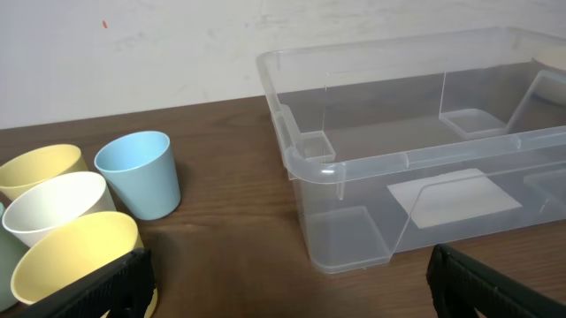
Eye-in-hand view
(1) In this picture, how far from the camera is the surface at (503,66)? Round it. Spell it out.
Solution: Forty-three centimetres
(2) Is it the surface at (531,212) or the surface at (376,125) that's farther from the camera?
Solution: The surface at (376,125)
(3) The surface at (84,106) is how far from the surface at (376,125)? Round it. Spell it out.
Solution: Fifty-five centimetres
